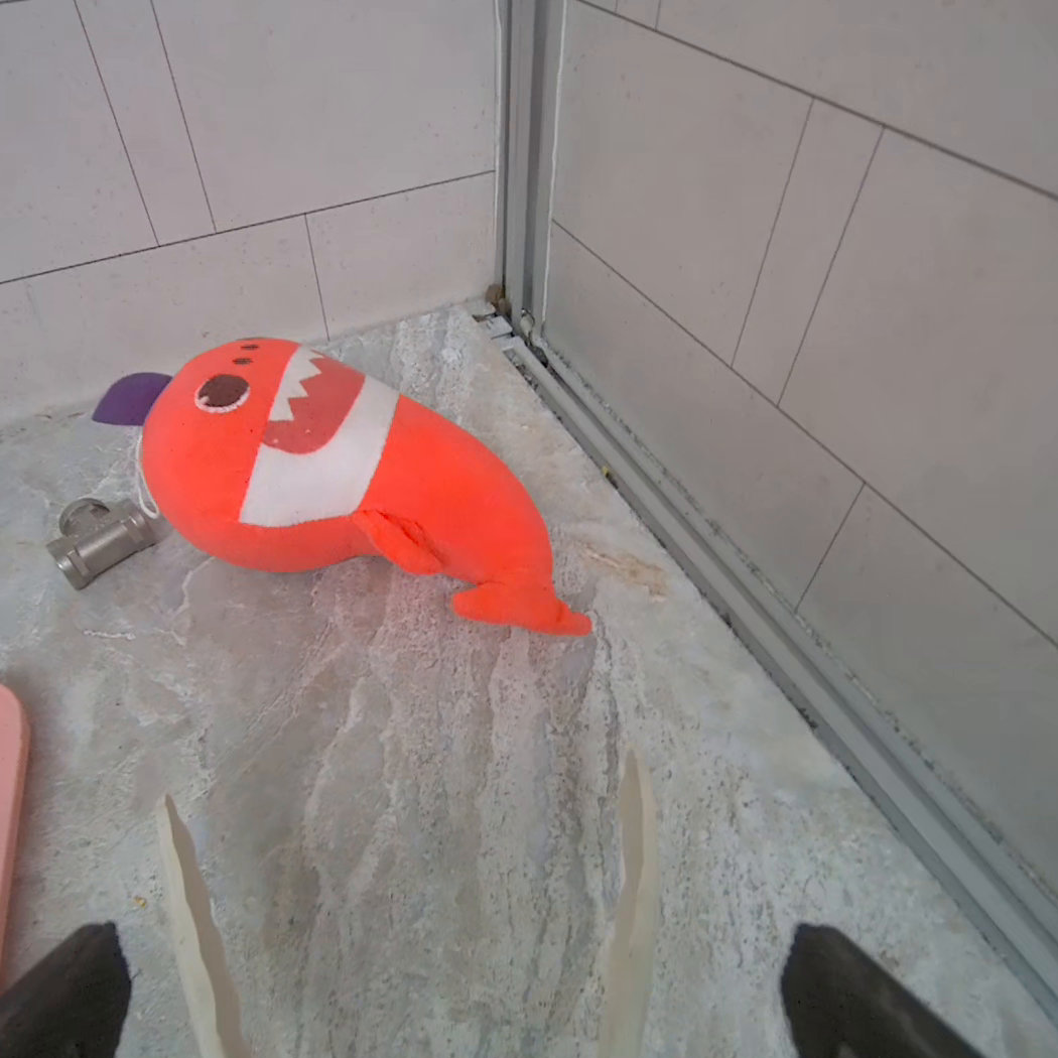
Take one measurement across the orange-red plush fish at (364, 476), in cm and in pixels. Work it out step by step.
Physical size ≈ 20.9 cm
Endpoints: (94, 414), (541, 518)
Size in pixels = √((541 − 94)² + (518 − 414)²) = 459 px
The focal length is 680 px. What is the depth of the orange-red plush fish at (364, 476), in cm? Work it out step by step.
Distance = focal length × physical size / size in pixels = 680 × 20.9 / 459 = 31.0 cm
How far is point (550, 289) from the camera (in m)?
0.526
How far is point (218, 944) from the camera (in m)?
0.246
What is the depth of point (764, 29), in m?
0.292
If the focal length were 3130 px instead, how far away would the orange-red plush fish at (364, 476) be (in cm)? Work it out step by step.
Distance = focal length × physical size / size in pixels = 3130 × 20.9 / 459 = 142.5 cm
